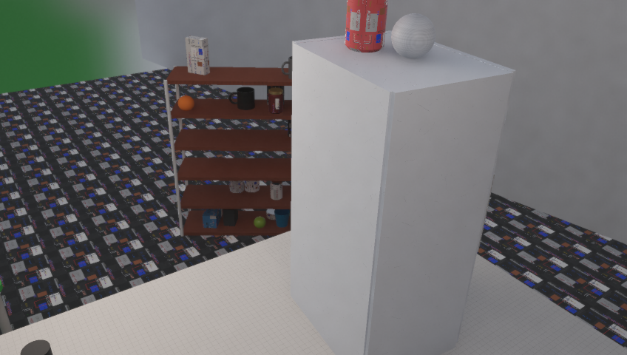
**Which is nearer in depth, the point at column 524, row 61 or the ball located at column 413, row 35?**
ball located at column 413, row 35

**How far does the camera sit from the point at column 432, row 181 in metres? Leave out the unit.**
0.78

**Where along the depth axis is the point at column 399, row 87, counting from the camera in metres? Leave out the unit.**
0.69

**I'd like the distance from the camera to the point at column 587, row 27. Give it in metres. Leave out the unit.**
2.45

